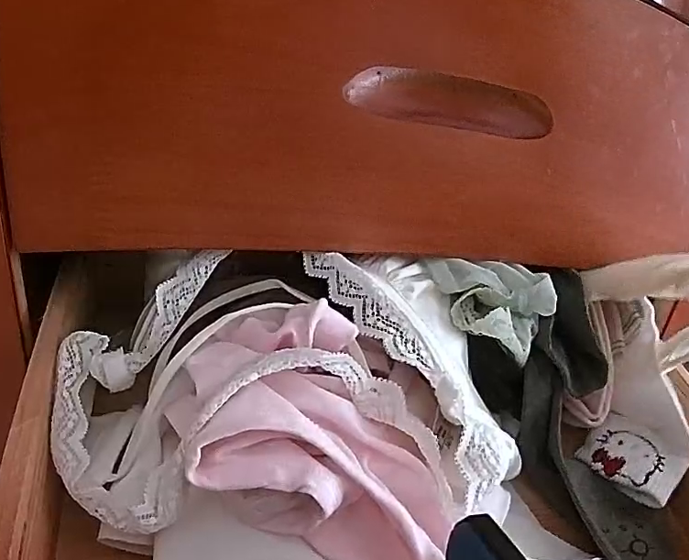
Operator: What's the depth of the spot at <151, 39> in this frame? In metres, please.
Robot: 0.189
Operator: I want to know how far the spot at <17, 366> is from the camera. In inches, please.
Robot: 9.3
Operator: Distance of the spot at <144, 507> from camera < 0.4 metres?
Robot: Yes
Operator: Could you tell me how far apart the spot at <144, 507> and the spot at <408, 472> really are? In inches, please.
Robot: 3.8
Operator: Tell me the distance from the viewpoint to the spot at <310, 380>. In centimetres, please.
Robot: 19.8
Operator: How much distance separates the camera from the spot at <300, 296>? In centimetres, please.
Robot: 25.5
